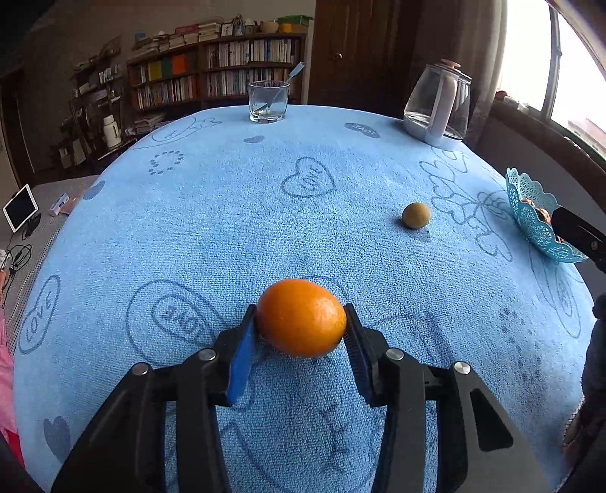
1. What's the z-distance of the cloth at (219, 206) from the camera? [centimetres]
Approximately 20.0 cm.
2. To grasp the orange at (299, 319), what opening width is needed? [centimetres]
Approximately 4.1 cm.
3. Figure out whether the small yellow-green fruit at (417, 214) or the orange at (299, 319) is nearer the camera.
The orange.
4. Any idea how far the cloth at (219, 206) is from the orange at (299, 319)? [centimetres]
Approximately 14.5 cm.
